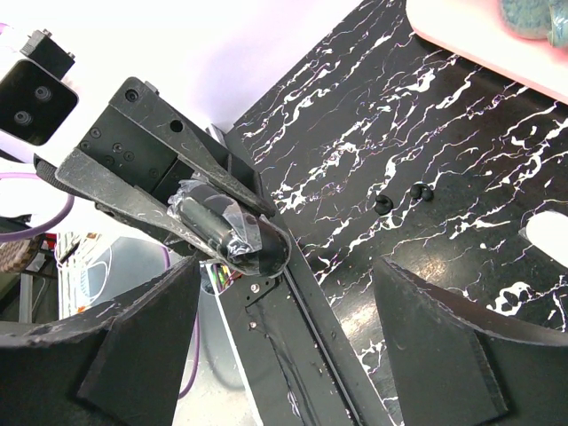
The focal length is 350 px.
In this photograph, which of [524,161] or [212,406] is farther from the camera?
[212,406]

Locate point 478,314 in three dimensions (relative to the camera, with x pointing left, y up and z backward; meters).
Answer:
(-0.045, -0.023, -0.082)

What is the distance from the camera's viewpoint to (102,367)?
0.072 metres

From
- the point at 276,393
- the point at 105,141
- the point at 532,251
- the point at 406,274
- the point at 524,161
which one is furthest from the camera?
the point at 276,393

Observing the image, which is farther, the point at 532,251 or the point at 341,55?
the point at 341,55

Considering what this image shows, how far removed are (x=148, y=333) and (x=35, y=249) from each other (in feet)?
5.633

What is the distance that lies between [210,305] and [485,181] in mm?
446

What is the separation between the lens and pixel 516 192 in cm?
38.9

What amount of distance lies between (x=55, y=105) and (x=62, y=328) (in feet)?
0.587

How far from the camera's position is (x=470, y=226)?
0.405 metres

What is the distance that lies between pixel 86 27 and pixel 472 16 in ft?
1.853

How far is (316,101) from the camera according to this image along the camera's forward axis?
60.6cm

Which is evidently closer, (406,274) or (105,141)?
(406,274)

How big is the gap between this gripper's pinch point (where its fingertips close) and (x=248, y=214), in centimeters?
2.6

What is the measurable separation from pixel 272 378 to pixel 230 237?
39.3 centimetres

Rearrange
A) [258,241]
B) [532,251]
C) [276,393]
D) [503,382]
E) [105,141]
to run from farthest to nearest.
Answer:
[276,393] > [532,251] > [105,141] > [258,241] > [503,382]

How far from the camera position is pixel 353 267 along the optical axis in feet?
1.535

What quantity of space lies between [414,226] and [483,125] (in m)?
0.154

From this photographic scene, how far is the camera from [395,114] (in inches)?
20.08

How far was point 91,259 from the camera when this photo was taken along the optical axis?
0.837 metres

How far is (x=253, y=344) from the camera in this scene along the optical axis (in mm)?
508

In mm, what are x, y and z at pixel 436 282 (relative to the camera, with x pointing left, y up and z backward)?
(-174, -77, -406)

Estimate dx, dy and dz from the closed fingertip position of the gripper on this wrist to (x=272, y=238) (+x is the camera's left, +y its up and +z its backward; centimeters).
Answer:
(0.5, 1.0, 0.0)

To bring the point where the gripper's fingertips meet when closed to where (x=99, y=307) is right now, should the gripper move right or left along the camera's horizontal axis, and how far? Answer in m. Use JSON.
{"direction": "left", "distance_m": 0.048}

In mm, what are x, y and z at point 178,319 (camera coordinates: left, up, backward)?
(37, -36, -119)

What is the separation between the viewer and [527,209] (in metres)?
0.379

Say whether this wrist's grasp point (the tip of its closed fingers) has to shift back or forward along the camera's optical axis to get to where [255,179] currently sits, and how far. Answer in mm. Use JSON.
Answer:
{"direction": "forward", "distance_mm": 79}
